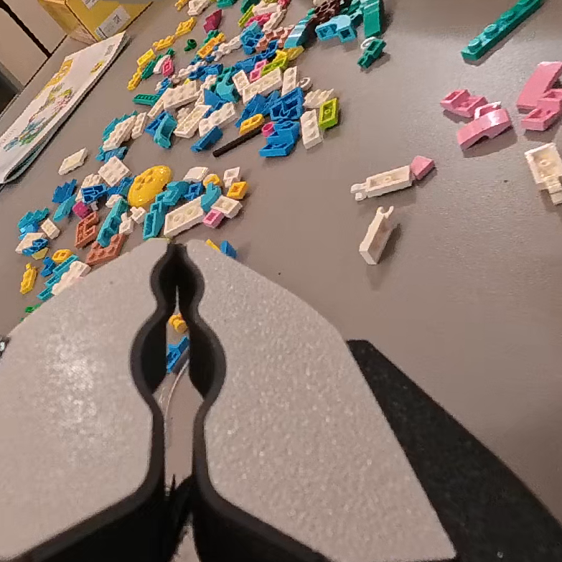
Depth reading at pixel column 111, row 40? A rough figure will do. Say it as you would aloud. fifty-seven centimetres
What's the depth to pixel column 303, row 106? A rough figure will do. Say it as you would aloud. thirty centimetres
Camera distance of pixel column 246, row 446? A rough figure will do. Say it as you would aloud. eight centimetres
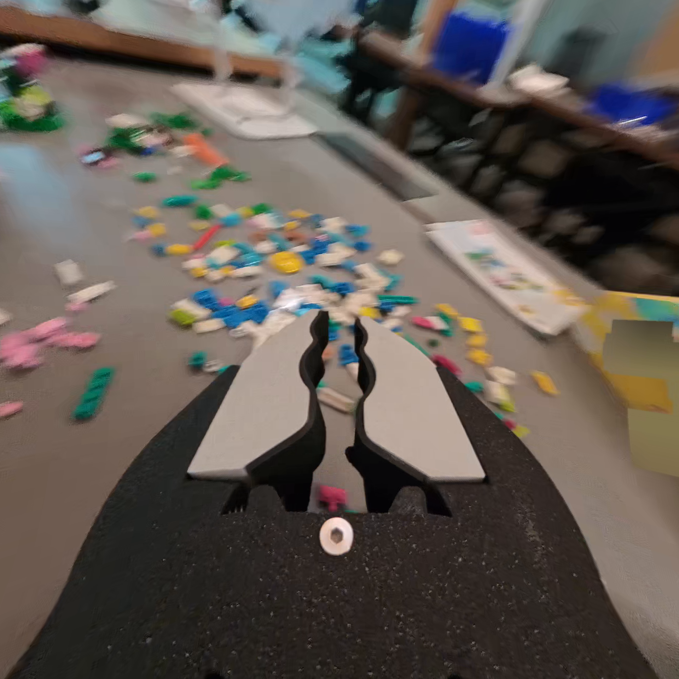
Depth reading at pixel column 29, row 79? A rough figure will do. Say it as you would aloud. thirty-two centimetres
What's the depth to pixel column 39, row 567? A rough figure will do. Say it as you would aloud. twelve centimetres
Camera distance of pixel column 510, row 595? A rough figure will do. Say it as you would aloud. four centimetres
